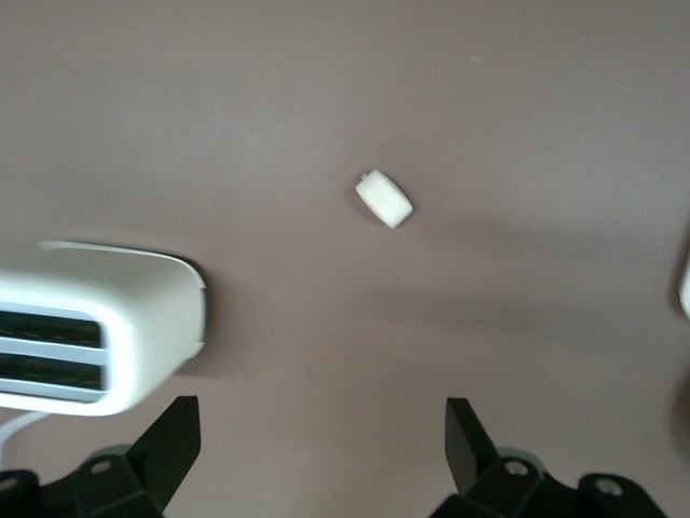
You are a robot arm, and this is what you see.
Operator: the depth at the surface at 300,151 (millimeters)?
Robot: 480
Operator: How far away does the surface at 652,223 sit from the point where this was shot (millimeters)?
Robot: 474
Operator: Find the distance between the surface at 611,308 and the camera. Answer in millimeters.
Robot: 494
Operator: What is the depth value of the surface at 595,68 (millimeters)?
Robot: 449
